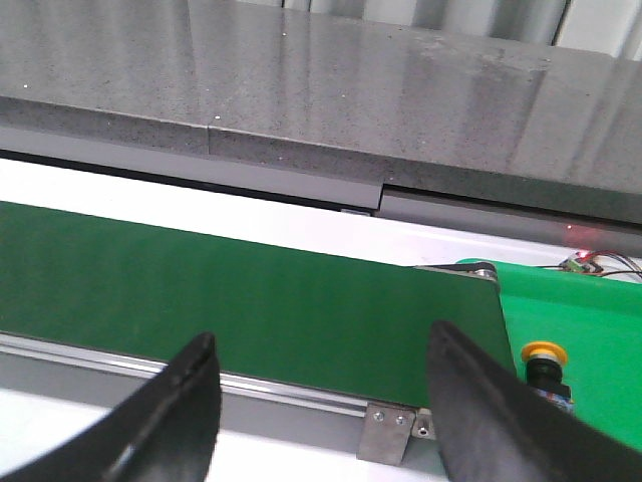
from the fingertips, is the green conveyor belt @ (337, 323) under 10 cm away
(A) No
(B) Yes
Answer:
(A) No
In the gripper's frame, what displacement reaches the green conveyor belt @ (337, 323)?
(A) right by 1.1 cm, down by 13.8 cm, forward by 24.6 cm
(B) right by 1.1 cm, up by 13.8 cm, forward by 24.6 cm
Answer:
(A) right by 1.1 cm, down by 13.8 cm, forward by 24.6 cm
